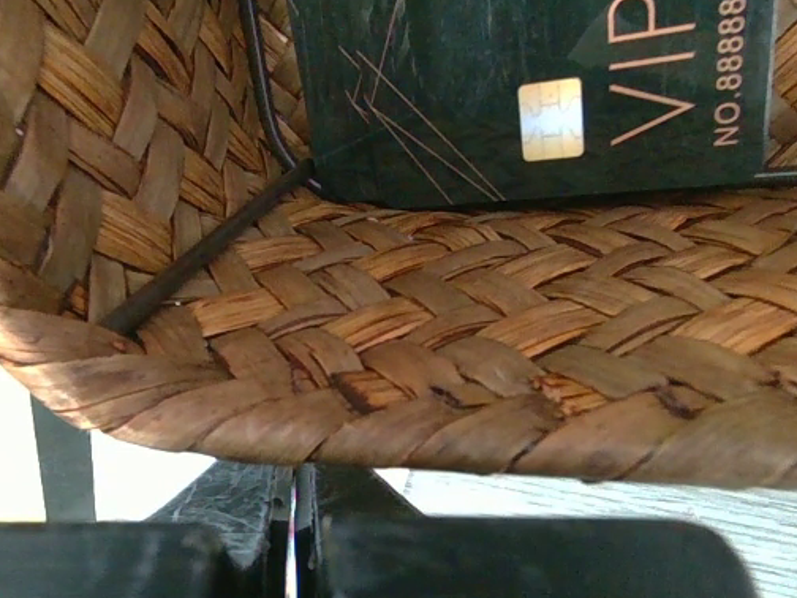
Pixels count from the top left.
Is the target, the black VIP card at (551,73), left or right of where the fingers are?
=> Right.
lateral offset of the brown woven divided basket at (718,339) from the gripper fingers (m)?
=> Right by 0.040 metres.
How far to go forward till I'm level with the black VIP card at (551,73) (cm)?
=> About 0.6 centimetres.
